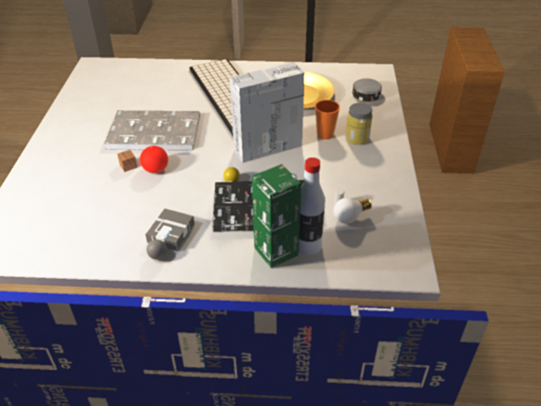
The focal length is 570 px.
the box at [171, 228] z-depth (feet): 4.1
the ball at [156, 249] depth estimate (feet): 3.9
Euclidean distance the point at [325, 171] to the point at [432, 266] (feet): 1.2
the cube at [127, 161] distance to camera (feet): 4.7
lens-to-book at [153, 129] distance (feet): 5.1
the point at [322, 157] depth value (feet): 4.9
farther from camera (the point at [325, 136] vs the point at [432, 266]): point at [325, 136]
